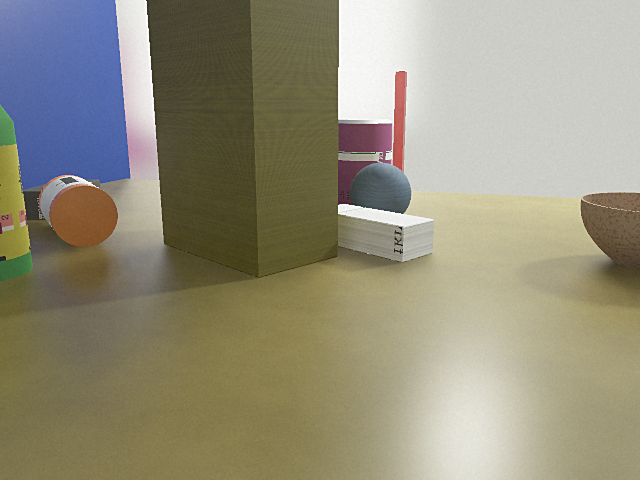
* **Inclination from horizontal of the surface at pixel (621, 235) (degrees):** 68 deg
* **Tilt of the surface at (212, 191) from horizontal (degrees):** 90 deg
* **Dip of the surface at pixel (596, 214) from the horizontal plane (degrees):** 83 deg
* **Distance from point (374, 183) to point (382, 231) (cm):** 11.3 cm
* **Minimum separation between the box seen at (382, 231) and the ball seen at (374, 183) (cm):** 2.9 cm
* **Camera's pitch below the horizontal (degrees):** 14 deg
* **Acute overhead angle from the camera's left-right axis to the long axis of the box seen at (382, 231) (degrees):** 46 deg
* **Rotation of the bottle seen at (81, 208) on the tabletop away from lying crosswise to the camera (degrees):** 57 deg
